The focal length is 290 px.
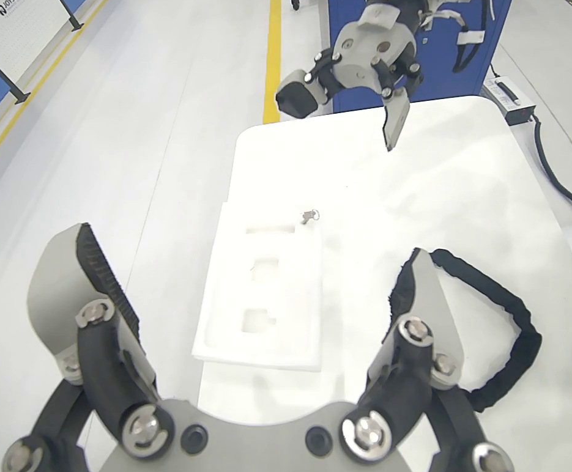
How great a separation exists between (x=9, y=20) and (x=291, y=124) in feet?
11.89

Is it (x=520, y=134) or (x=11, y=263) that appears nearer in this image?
(x=520, y=134)

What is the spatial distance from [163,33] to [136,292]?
2.56 m

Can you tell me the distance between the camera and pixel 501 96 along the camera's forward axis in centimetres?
136.9

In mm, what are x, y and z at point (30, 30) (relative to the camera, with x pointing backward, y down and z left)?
(-2594, -2129, 2626)

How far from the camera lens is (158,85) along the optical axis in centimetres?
209.8

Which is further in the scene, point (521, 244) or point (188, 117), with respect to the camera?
point (188, 117)

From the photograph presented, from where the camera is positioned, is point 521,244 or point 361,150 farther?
point 361,150

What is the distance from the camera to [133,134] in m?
1.85

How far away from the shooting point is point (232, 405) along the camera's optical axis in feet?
1.44

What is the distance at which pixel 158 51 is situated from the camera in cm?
240.1

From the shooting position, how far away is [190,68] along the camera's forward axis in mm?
2134

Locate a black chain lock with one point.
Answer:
[523, 335]

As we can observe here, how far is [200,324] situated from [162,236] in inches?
40.60

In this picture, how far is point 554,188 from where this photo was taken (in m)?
1.19

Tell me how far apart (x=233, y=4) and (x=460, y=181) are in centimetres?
296.0

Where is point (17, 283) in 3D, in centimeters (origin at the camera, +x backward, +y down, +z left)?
(-138.5, 25.4, 142.5)

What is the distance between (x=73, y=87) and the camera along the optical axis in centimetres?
239.5
